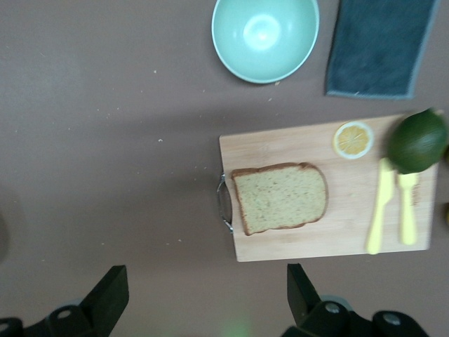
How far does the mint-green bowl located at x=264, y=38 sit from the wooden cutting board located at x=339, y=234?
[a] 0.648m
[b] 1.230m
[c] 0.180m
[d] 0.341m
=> d
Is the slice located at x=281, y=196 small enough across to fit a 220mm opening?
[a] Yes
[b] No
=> a
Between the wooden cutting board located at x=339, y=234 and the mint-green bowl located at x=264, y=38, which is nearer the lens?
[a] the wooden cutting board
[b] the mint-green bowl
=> b
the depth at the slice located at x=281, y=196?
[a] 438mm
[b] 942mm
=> a
